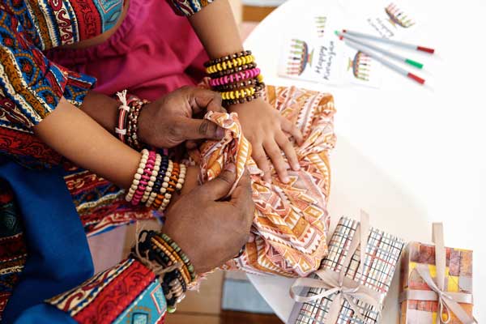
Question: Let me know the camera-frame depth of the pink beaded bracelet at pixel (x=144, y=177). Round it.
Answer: 0.79 metres.

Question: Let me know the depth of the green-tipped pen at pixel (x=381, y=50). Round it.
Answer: 0.99 metres.

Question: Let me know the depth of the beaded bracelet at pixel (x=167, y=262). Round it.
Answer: 0.73 metres.

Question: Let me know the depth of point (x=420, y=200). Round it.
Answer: 0.91 metres.

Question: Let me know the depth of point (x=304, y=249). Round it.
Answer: 0.79 metres.

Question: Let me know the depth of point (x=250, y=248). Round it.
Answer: 0.81 metres.

